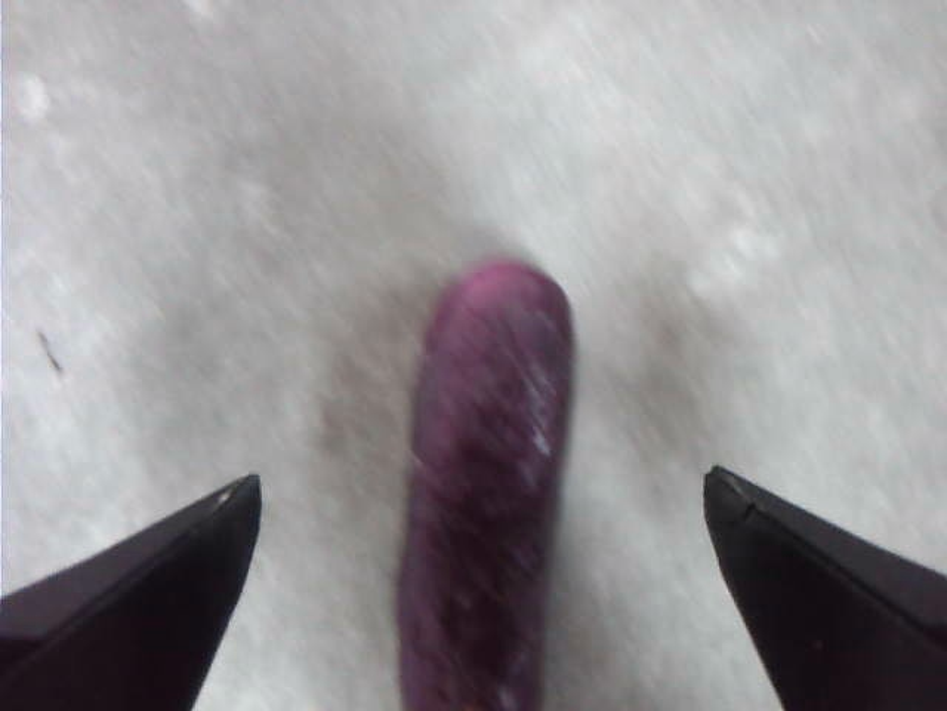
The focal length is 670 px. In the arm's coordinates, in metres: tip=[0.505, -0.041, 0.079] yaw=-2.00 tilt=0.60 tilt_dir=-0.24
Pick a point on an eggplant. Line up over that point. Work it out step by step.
Eggplant: at (486, 473)
Where the gripper would land: (500, 495)
Error right in the picture ~ -0.003 m
Error up in the picture ~ 0.005 m
Picture right, in the arm's axes = (cos(yaw), sin(yaw)) = (cos(-2.00), sin(-2.00)) = (-0.416, -0.909)
Picture up, in the arm's axes = (-sin(yaw), cos(yaw)) = (0.909, -0.416)
Move = error right * picture right + error up * picture up = -0.003 * (-0.416, -0.909) + 0.005 * (0.909, -0.416) = (0.006, 0.001) m
Goal = tip + move = (0.505, -0.041) + (0.006, 0.001) = (0.511, -0.040) m
Distance to move = sqrt(0.006**2 + 0.001**2) = 0.006 m
Already lined up (within 0.02 m)? 0.006 < 0.02, so yes
